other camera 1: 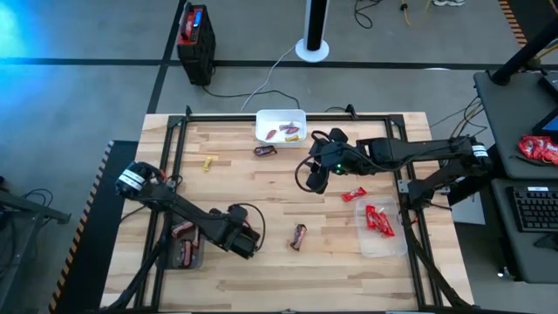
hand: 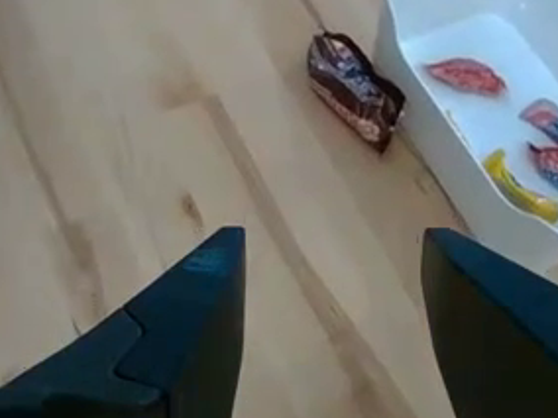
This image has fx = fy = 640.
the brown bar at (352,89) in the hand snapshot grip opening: 4cm
